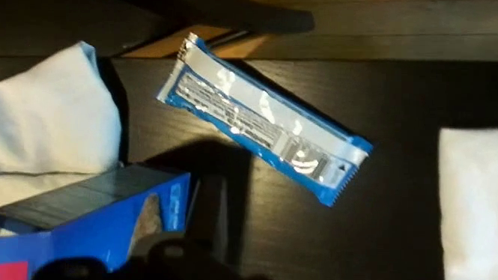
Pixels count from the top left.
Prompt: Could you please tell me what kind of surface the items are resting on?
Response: They are resting on a dark surface that looks like wood.

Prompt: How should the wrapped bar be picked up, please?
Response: Gently, across its narrow middle

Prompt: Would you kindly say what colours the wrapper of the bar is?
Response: Blue and silvery white

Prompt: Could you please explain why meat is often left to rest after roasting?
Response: Resting lets the juices settle back through the meat, so less is lost when it is carved.

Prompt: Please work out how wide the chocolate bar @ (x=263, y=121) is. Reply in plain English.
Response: It's about 47 millimeters across.

